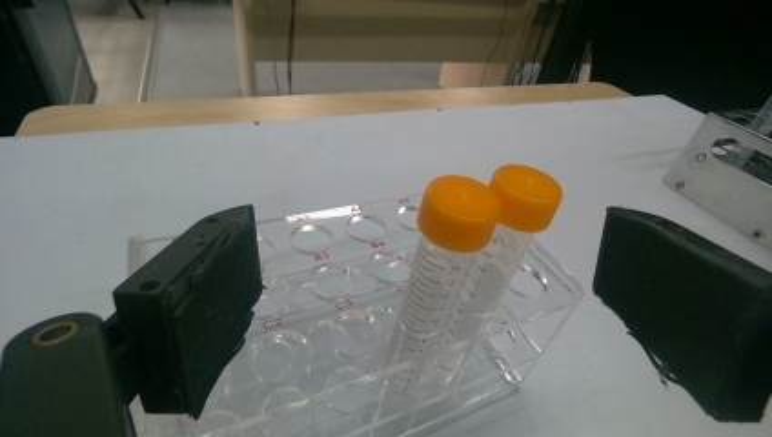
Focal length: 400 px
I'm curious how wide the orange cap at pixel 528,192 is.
1.9 centimeters

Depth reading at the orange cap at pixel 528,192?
11.1 centimeters

